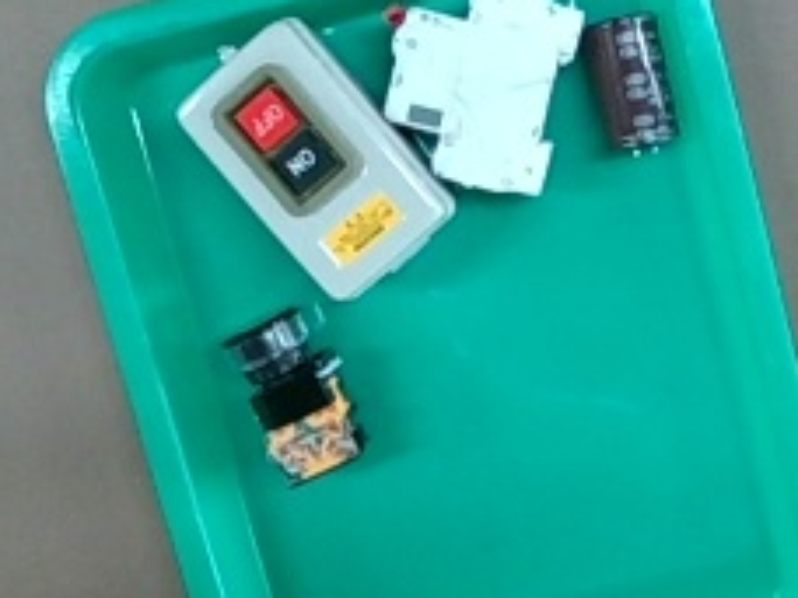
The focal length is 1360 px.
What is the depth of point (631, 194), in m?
0.56
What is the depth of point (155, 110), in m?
0.55
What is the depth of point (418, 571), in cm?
58.1
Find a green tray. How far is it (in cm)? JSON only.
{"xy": [579, 540], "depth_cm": 57.9}
